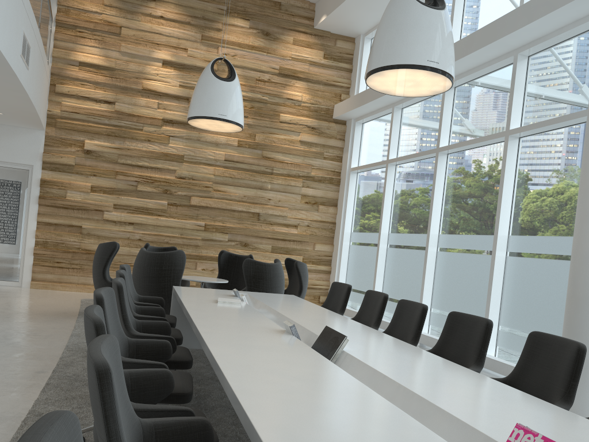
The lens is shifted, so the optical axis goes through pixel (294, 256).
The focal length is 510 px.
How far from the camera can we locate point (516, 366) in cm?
332

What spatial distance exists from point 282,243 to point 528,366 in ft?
27.1

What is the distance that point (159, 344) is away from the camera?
3.44 m

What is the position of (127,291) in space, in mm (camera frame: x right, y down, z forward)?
(-1445, 304, 4411)

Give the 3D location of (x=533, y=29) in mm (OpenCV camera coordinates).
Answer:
(2913, -2768, 6216)

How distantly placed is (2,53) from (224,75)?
574 centimetres

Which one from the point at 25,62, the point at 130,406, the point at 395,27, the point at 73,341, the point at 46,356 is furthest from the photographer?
the point at 25,62

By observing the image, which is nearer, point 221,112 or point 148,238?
point 221,112

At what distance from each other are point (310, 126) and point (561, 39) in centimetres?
578

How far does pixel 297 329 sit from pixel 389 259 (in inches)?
237

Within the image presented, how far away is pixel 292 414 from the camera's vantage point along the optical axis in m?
1.86

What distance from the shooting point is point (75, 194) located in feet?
33.2

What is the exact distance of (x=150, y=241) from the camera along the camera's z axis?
10522 millimetres

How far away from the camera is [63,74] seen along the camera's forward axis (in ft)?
32.7

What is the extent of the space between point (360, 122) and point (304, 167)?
158cm

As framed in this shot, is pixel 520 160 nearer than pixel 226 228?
Yes

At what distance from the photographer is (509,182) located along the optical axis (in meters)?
6.85

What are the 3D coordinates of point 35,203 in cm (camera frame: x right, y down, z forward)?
(-506, -103, 997)

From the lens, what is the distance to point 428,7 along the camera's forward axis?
15.6 feet

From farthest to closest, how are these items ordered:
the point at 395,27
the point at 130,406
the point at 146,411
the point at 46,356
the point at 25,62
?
1. the point at 25,62
2. the point at 46,356
3. the point at 395,27
4. the point at 146,411
5. the point at 130,406

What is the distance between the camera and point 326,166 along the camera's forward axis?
11.4 m

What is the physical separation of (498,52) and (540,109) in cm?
108

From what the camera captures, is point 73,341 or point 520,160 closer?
point 73,341
